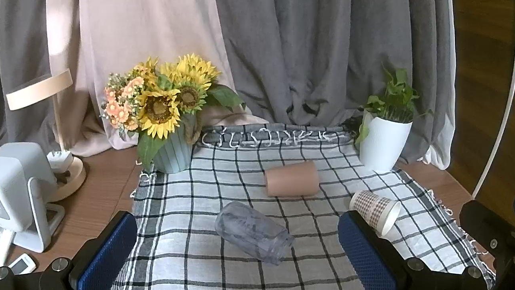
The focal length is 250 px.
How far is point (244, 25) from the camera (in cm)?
57.5
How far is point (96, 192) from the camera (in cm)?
52.2
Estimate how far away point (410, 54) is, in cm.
53.0
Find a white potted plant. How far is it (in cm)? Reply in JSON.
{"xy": [386, 143], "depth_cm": 54.2}
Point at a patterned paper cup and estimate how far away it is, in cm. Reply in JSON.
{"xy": [376, 211], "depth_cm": 39.7}
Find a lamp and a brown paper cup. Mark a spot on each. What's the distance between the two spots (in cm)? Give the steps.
Lamp: at (61, 167), depth ≈ 51.8 cm
Brown paper cup: at (291, 178), depth ≈ 49.4 cm
Difference in the image plane ≈ 57.3 cm
Depth difference = 51.8 - 49.4 = 2.4 cm
Straight-line distance = sqrt(difference in the image plane^2 + depth difference^2) = sqrt(57.3^2 + 2.4^2) = 57.4 cm
